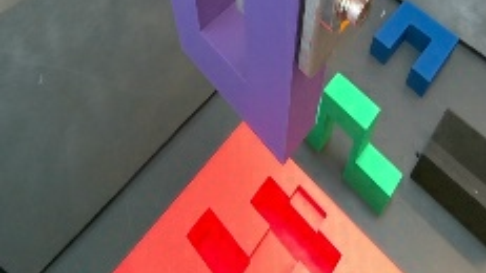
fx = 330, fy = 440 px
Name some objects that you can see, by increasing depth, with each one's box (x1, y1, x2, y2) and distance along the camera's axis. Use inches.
1. green block: [343, 143, 402, 214]; 15.7 in
2. blue U-shaped block: [370, 0, 459, 97]; 20.6 in

